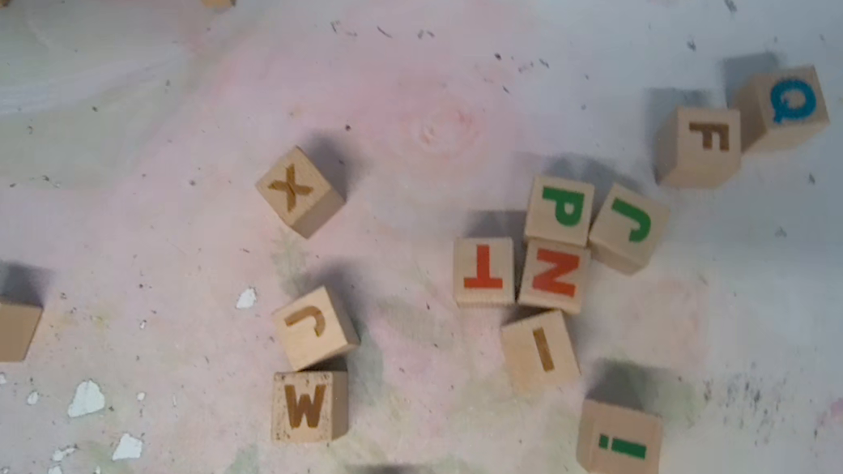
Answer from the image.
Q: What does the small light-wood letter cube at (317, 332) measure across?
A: 0.034 meters
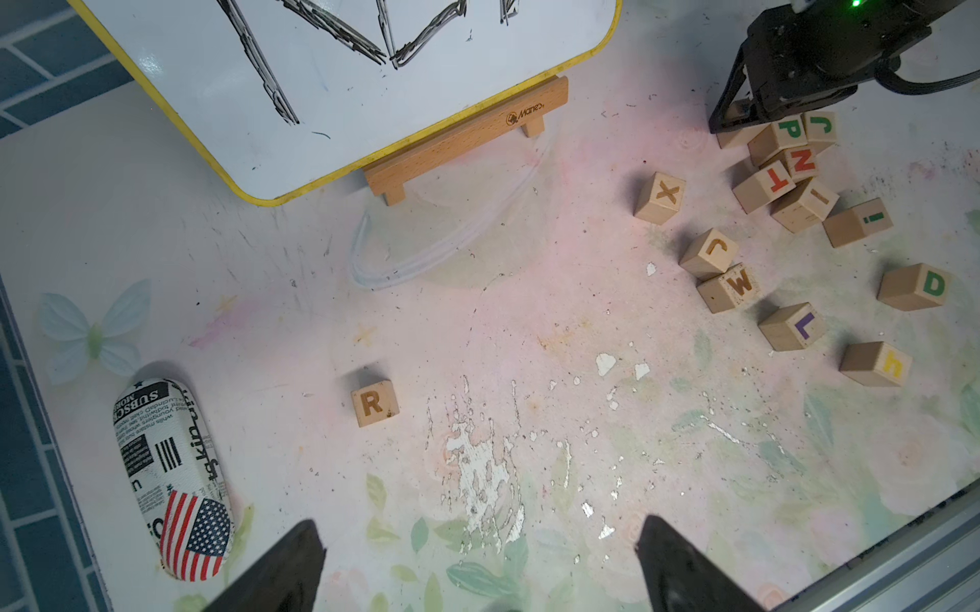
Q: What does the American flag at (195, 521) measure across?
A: 0.051 meters
